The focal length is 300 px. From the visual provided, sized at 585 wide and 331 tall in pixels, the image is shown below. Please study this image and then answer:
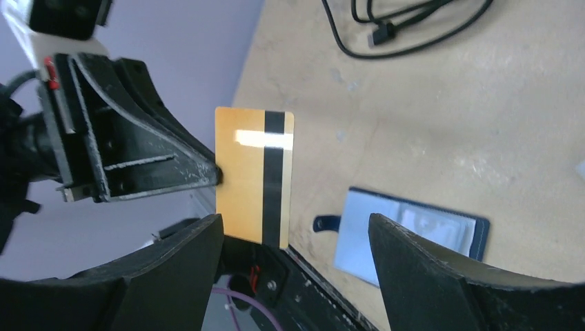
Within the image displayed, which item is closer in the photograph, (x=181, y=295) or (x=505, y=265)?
(x=181, y=295)

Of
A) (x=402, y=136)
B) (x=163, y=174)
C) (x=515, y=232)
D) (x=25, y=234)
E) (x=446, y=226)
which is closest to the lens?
(x=163, y=174)

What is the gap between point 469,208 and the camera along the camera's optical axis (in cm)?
27.8

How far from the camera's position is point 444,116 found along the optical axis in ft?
1.010

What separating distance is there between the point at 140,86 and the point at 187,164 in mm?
76

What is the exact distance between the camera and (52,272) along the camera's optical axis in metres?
0.608

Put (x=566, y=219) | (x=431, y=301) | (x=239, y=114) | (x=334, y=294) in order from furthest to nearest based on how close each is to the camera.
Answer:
(x=334, y=294) → (x=566, y=219) → (x=239, y=114) → (x=431, y=301)

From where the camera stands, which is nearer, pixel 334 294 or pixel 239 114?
pixel 239 114

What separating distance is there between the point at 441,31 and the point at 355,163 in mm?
176

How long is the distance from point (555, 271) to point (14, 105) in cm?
43.2

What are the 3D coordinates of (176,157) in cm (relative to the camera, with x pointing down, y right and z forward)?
(-0.8, -7.9, 19.6)

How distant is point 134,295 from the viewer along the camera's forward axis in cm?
6.8

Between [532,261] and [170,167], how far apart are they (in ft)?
0.941

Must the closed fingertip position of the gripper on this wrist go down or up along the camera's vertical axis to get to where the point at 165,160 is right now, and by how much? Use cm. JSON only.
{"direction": "up", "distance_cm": 3.2}

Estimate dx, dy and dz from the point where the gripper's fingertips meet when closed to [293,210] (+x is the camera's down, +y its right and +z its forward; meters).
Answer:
(0.037, -0.005, 0.316)

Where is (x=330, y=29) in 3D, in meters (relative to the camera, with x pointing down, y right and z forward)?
(-0.213, 0.050, 0.455)

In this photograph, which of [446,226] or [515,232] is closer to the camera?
[515,232]

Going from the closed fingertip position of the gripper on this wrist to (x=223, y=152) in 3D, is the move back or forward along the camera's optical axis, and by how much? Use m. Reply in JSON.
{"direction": "forward", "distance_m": 0.041}

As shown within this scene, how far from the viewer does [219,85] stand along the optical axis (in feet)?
2.209

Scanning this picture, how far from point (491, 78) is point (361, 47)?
0.176 meters

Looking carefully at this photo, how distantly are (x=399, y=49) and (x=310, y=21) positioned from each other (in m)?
0.203

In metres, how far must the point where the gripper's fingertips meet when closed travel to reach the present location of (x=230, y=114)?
0.080

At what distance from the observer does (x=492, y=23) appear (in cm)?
28.5

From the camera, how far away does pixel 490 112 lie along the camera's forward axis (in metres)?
0.276

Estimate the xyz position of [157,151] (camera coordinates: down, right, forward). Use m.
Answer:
(-0.012, -0.094, 0.200)

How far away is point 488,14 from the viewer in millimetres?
289

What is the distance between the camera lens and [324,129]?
436 mm
